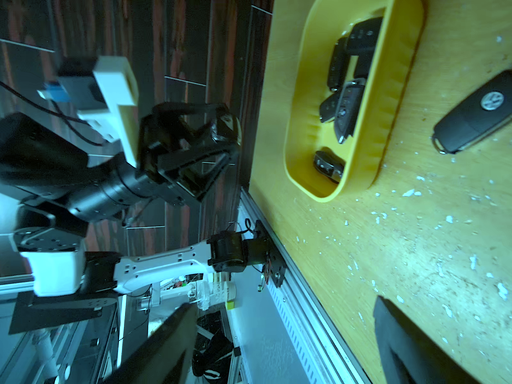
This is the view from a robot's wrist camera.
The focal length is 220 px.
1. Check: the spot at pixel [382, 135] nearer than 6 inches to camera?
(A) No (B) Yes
A
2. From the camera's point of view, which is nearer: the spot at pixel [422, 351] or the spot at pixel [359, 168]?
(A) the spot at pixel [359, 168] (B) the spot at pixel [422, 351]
B
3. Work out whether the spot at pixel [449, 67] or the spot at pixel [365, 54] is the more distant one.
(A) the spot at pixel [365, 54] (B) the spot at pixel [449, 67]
A
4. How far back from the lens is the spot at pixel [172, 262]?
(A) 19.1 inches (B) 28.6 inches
A
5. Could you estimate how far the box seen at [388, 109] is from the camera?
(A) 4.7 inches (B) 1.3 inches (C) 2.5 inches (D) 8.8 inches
D
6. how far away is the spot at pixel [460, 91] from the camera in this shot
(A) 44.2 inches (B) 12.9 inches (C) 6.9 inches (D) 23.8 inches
C
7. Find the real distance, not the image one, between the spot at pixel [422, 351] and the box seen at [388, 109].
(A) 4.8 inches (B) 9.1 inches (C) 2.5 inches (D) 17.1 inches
B
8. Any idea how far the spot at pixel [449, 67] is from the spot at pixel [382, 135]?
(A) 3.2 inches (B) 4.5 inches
A
